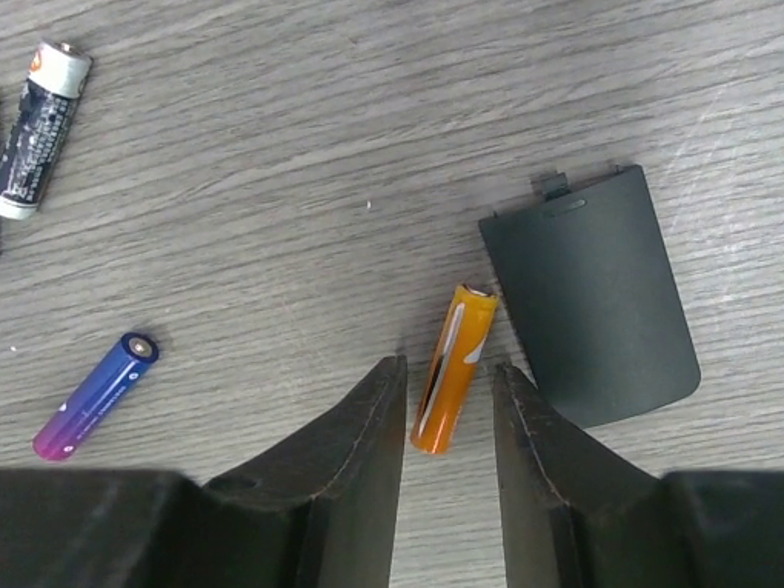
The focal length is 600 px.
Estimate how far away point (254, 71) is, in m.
0.135
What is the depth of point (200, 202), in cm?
14.4
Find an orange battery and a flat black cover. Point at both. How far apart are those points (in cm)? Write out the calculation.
Orange battery: pixel (454, 368), depth ≈ 14.3 cm
Flat black cover: pixel (595, 294), depth ≈ 13.8 cm
Difference in the image plane ≈ 3.7 cm
Depth difference = 14.3 - 13.8 = 0.5 cm
Distance = √(difference in the image plane² + depth difference²) = √(3.7² + 0.5²) = 3.7 cm
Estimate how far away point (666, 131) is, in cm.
13.1
